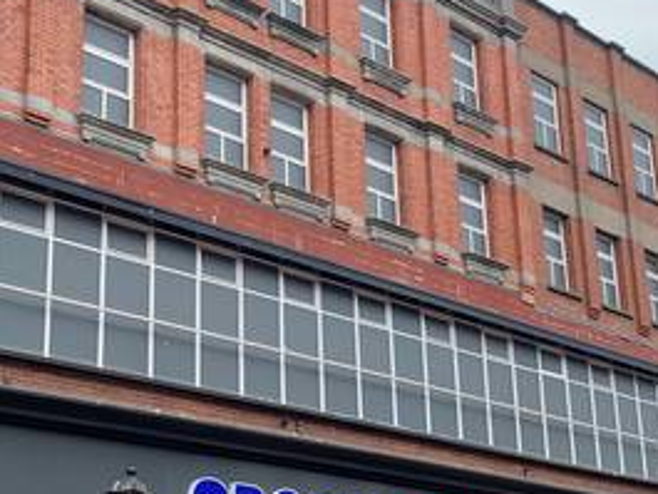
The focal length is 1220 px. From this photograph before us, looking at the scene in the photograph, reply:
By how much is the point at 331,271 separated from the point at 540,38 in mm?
11153

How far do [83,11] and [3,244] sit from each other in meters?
4.52

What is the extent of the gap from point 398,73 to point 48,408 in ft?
38.2

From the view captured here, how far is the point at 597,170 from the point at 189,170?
527 inches

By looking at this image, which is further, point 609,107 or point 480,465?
point 609,107

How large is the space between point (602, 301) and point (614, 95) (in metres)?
6.01

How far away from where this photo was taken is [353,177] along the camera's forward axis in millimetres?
22951

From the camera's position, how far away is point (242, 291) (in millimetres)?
19941

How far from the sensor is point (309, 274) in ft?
69.4

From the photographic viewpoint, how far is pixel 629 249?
98.2ft

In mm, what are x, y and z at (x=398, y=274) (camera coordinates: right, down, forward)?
(1283, 518, 22972)

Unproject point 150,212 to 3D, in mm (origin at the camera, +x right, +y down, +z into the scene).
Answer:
(-2728, -532, 18595)

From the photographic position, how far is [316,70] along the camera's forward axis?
76.1 feet

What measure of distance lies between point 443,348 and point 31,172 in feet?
30.9

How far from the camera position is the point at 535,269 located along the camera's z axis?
26634 millimetres

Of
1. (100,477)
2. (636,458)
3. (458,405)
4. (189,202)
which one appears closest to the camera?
(100,477)

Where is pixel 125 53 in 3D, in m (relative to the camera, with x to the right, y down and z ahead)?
(-3.33, -3.16, 20.06)

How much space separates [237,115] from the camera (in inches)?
852

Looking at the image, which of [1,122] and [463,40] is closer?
[1,122]

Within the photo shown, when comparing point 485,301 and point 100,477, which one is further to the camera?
point 485,301

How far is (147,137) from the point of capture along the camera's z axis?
63.7 feet

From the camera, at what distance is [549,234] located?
28.2 m

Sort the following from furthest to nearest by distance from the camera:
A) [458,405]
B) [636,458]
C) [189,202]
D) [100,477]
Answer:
1. [636,458]
2. [458,405]
3. [189,202]
4. [100,477]
